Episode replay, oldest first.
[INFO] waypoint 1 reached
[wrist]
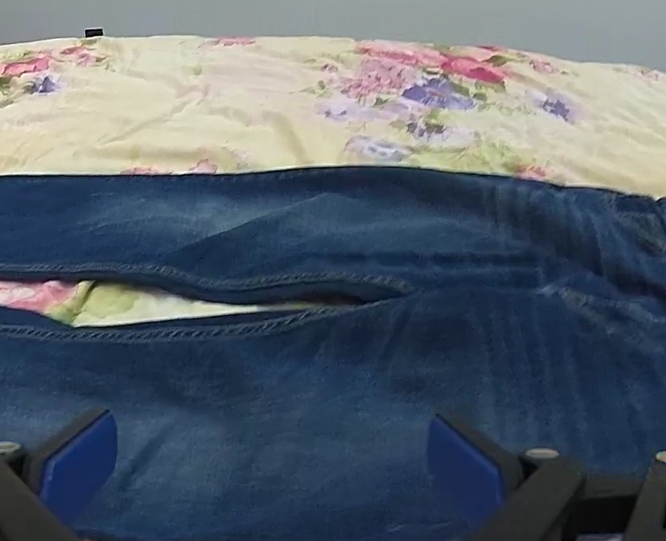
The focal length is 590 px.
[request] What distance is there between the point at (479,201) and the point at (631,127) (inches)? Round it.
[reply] 16 inches.
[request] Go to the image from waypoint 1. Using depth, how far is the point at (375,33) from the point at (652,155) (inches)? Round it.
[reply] 61 inches.
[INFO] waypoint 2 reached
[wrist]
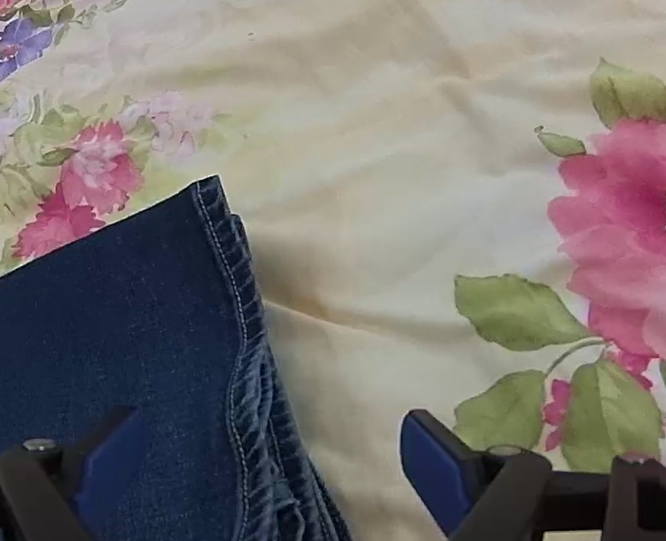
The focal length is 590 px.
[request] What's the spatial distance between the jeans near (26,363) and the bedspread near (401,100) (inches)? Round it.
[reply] 9 inches.
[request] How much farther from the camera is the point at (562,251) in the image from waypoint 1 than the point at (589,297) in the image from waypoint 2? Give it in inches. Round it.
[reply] 12 inches.
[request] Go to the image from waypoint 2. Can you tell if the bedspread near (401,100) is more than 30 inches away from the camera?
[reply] Nope.
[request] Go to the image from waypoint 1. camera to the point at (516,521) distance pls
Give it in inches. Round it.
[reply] 3 inches.
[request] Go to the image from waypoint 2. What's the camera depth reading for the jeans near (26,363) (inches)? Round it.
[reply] 9 inches.
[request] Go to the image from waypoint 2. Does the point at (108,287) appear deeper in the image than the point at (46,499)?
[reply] Yep.
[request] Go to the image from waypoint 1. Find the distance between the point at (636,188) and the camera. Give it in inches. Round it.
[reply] 26 inches.
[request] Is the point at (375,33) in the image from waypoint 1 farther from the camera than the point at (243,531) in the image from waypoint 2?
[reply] Yep.
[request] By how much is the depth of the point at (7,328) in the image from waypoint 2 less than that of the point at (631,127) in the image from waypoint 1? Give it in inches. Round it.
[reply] 22 inches.
